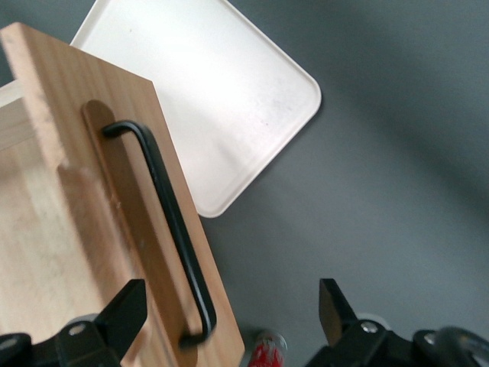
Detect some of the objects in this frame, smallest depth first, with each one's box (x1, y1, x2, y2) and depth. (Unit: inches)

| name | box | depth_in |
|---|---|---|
| wooden drawer | [0, 24, 244, 367] | 6.4 |
| white tray | [72, 0, 321, 217] | 17.6 |
| red bottle | [248, 331, 287, 367] | 17.8 |

